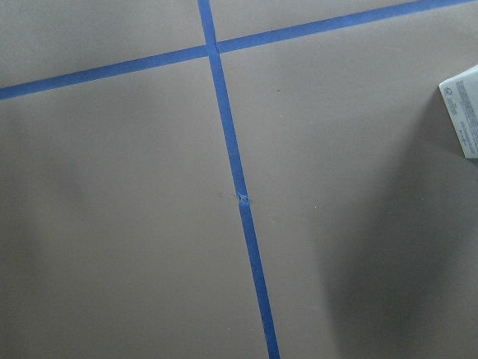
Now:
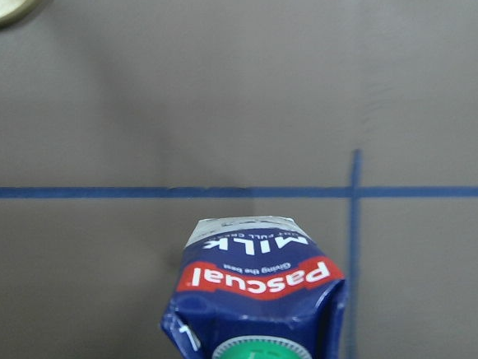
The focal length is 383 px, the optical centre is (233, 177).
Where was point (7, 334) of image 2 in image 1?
[339, 171]
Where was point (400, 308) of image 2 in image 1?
out of view
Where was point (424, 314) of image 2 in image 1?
out of view
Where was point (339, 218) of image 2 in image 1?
out of view
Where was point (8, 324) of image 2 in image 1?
[338, 160]
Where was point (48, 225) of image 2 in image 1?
[361, 51]
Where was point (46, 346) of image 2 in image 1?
[381, 175]
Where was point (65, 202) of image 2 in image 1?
[374, 24]
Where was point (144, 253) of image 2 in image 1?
[465, 61]
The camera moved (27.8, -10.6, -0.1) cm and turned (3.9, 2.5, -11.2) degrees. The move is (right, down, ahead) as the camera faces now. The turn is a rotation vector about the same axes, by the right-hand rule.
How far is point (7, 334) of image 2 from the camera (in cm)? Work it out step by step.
Same point in image 1: (339, 171)
Lens distortion: small
Corrected for the turn = (339, 171) rotated by (-3.9, -2.5, 11.2) degrees = (318, 216)
Parallax in x = 318 - 7 = 311 px
Pixels from centre = 318 - 233 = 85 px
Depth = (focal length · move right - pixels from centre · move ahead) / parallax = (383 · 27.8 - 85 · (-0.1)) / 311 = (10647.4 - (-8.5)) / 311 = 10655.9 / 311 = 34.3 cm
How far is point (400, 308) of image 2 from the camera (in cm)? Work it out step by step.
Same point in image 1: out of view, so can't triangulate
Estimated depth ≈ 34.7 cm
